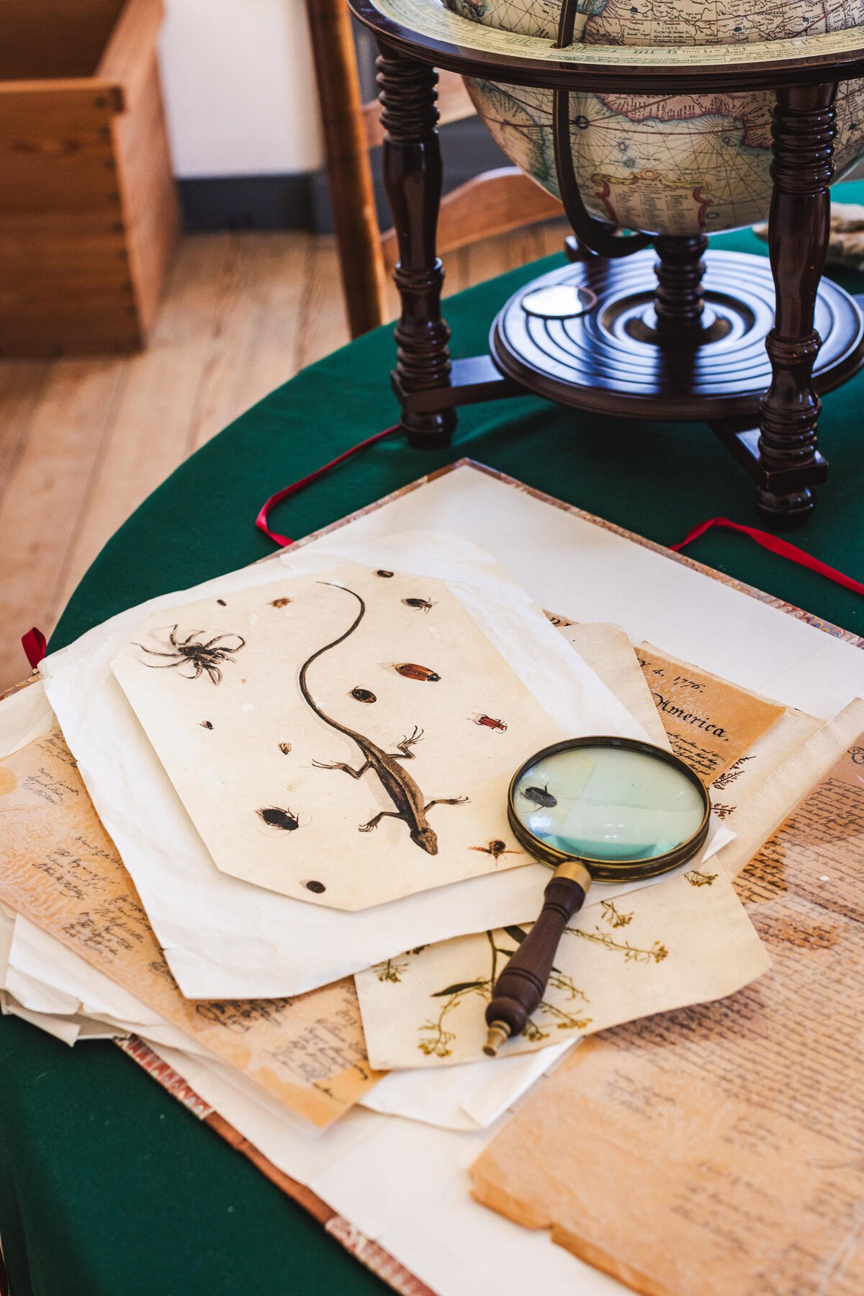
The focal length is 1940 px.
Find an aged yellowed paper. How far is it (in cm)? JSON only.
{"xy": [338, 732], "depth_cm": 107.3}
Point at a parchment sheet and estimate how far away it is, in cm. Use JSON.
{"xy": [238, 911], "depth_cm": 97.5}
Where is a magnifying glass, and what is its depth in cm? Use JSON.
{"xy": [590, 844], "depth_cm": 98.2}
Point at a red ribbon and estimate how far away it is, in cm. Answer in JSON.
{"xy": [309, 479], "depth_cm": 136.7}
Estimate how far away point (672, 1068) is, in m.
0.908
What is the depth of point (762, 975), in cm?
94.3
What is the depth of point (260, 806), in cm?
102.7
